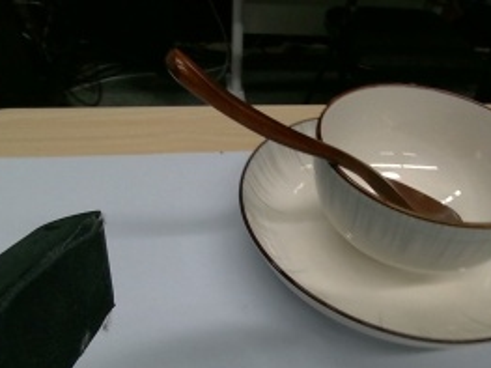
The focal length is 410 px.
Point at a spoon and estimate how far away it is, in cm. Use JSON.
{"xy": [226, 99], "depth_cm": 13.4}
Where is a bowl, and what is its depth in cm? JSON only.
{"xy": [434, 139], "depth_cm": 23.6}
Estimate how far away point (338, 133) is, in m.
0.220
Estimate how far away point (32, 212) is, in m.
0.239
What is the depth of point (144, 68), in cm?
163.3
